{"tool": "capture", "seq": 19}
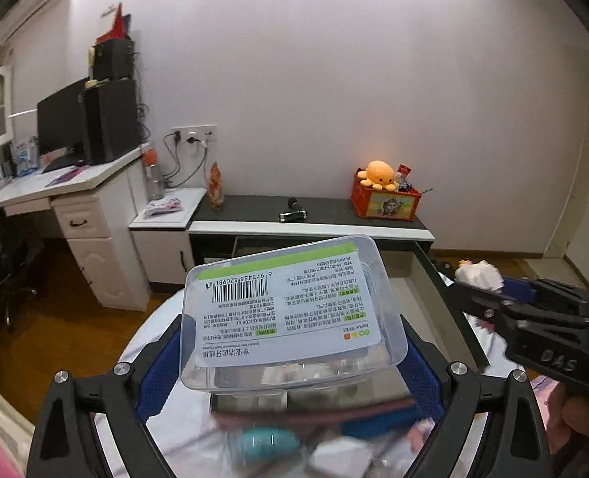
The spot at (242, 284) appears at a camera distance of 96 millimetres.
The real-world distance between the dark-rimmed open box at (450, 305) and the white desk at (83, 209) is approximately 1100 millimetres.
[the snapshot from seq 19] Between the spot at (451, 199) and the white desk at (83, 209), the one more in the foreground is the white desk at (83, 209).
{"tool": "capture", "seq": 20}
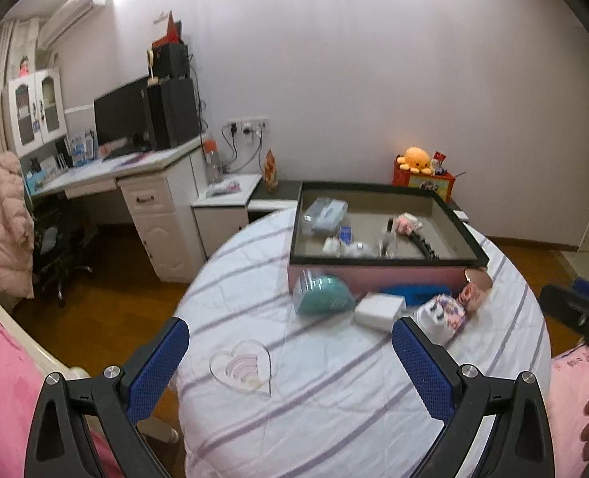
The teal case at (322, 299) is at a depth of 261 millimetres.
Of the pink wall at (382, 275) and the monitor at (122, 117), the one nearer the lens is the pink wall.
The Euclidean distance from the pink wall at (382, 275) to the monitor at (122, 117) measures 1646 millimetres.
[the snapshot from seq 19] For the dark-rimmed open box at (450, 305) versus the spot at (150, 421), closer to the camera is the dark-rimmed open box at (450, 305).
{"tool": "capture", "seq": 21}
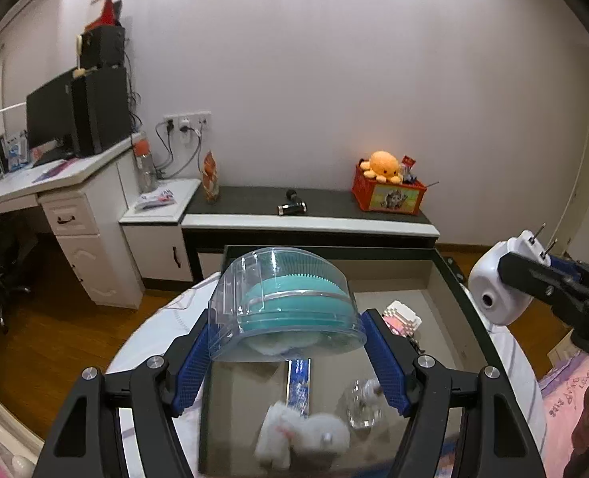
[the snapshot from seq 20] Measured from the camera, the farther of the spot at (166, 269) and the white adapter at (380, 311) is the spot at (166, 269).
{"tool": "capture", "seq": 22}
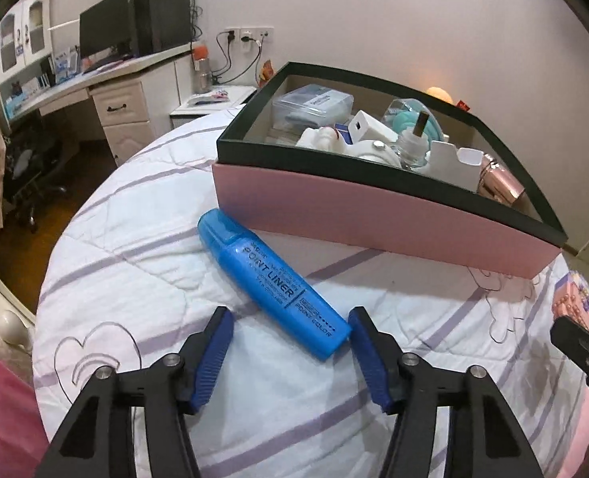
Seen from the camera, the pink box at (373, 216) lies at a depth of 129 millimetres.
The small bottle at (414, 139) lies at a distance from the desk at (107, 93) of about 1104 millimetres.
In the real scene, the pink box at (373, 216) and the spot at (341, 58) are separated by 1201 millimetres, point to point.
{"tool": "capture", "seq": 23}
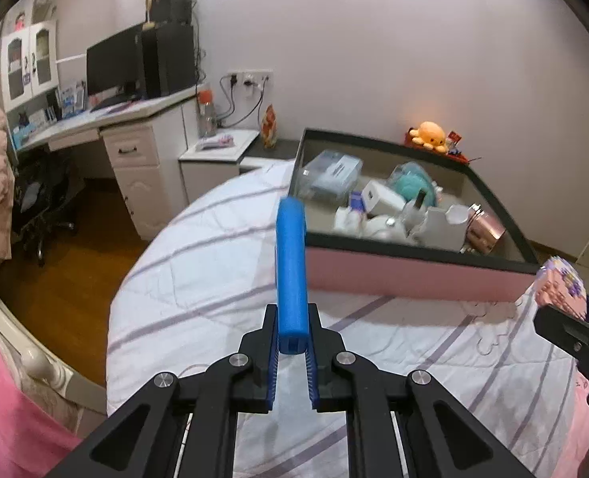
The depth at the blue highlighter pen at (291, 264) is 110 millimetres.
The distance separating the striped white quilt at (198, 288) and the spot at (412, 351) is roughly 179 millimetres.
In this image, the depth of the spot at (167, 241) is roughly 228 millimetres.
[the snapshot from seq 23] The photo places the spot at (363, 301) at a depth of 193 millimetres.
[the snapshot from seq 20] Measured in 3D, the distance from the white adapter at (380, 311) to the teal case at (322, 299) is 67 millimetres.
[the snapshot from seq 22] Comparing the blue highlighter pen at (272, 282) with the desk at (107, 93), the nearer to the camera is the blue highlighter pen.
